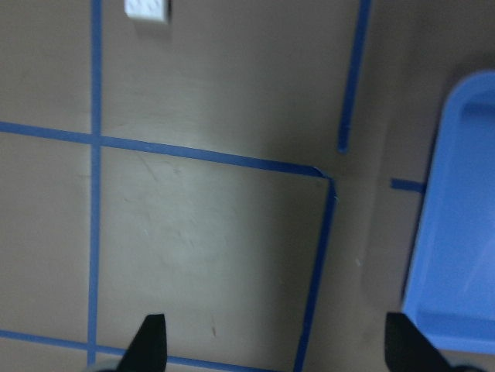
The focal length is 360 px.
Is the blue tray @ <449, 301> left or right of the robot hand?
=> right
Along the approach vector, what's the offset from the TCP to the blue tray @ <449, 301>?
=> 22.5 centimeters
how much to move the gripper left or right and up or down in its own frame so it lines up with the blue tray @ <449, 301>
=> 20.6 centimeters to the right, 9.4 centimeters down
